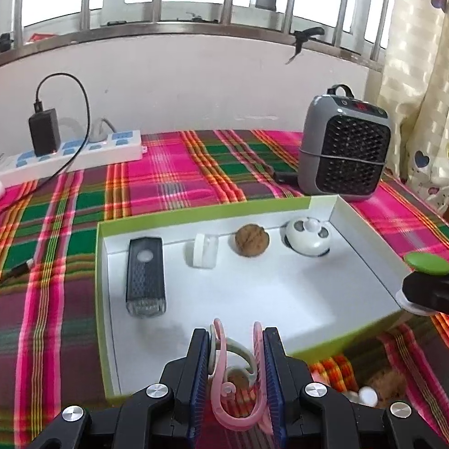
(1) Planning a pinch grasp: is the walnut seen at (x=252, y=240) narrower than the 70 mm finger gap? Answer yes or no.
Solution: yes
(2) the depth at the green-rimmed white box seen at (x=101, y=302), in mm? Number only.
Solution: 164
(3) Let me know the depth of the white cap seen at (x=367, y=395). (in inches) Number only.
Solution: 5.3
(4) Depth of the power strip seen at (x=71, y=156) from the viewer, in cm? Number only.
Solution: 33.0
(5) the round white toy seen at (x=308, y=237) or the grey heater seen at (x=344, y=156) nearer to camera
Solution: round white toy
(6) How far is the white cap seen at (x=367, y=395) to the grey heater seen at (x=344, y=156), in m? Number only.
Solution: 0.260
